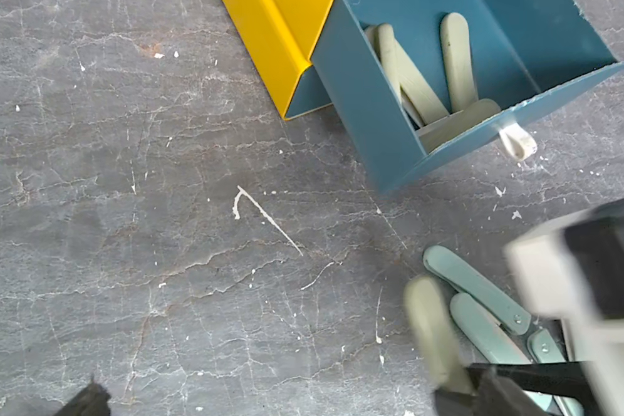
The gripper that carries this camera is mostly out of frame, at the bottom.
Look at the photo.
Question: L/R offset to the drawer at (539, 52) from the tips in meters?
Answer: right: 0.189 m

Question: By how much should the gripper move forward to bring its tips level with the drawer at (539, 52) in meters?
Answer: 0.271 m

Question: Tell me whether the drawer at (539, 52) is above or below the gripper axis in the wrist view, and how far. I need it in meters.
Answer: up: 0.019 m

